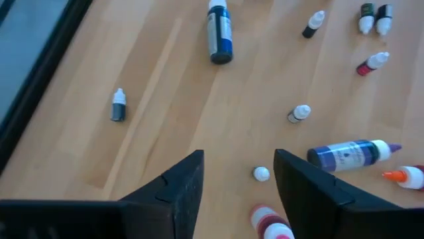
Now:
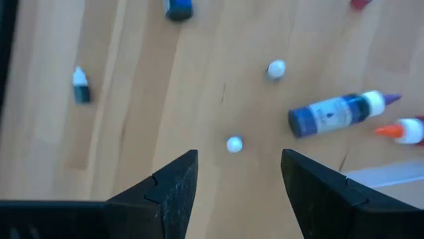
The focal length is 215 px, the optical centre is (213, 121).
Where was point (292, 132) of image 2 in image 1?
hidden
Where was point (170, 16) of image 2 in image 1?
[213, 59]
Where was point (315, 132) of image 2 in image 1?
[334, 169]
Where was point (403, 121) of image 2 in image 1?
[405, 167]
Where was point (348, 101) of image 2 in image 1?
[360, 145]
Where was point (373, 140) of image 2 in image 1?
[380, 184]
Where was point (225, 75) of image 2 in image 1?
[253, 113]
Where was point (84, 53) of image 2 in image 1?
[127, 78]
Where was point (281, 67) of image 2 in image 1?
[308, 109]
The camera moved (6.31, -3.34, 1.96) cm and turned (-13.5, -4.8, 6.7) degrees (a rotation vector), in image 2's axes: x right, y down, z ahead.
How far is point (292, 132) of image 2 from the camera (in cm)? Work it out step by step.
Match in image 1: hidden, so can't triangulate
Estimated depth ≈ 27.0 cm
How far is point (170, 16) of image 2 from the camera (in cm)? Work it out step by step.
Match in image 1: (213, 59)
Lens distortion: small
With the camera's turn undone = (213, 59) rotated by (13.5, 4.8, -6.7) degrees = (221, -2)
Parallax in x = 221 - 170 = 51 px
Pixels from centre = 221 - 213 = 8 px
Depth = (focal length * move right - pixels from centre * move ahead) / parallax = (215 * 6.31 - 8 * 1.96) / 51 = (1356.65 - 15.68) / 51 = 1340.97 / 51 = 26.3 cm
